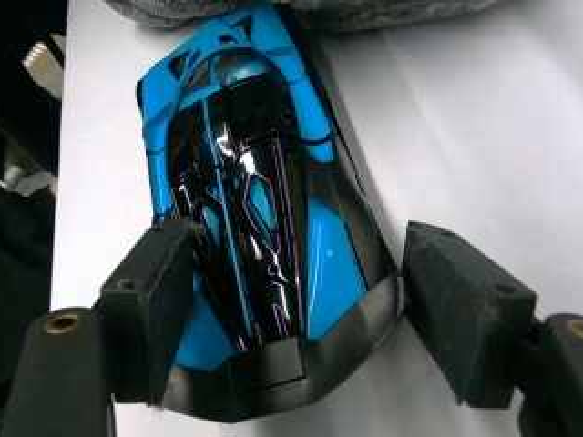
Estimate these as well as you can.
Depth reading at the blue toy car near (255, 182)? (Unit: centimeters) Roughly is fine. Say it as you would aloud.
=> nine centimetres
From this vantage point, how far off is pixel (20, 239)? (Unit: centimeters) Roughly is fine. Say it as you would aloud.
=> twenty-six centimetres
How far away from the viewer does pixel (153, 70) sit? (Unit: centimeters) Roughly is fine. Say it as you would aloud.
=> fifteen centimetres
